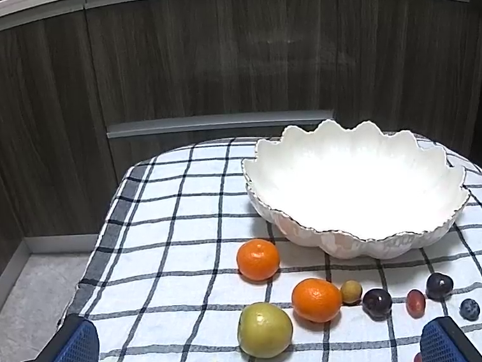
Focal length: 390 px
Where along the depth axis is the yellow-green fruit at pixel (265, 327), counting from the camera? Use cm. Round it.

30 cm.

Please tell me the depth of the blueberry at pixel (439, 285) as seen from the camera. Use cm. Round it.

36 cm.

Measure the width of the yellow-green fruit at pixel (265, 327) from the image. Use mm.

44 mm.

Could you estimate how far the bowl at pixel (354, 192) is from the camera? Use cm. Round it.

53 cm.

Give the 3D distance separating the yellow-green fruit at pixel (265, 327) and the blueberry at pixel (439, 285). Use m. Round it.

0.18 m.

